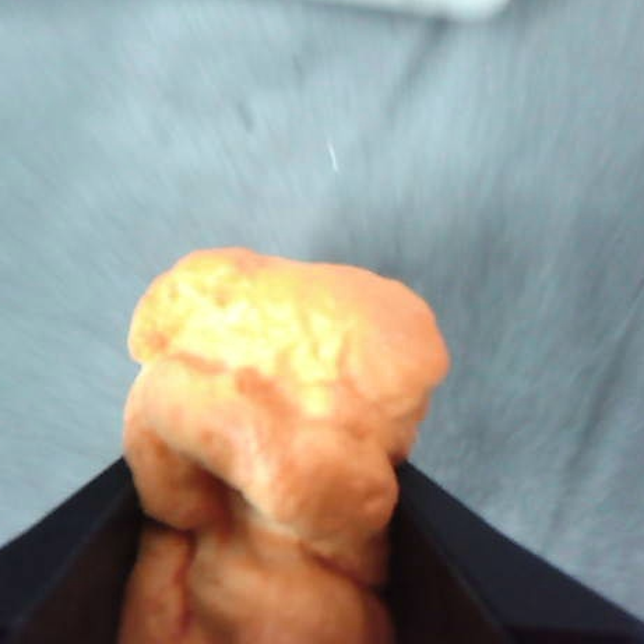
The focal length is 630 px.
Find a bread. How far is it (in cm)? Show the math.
Location: (278, 400)
Opposite edges: (124, 445), (408, 450)
Span in pixels = √((408 − 124)² + (450 − 445)²) = 284 px
Actual span ≈ 4.3 cm
Depth = focal length × actual span ÷ span in pixels = 630 × 4.3 ÷ 284 = 9.5 cm
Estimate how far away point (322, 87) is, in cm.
20.2
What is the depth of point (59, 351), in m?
0.20
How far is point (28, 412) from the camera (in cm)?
19.7
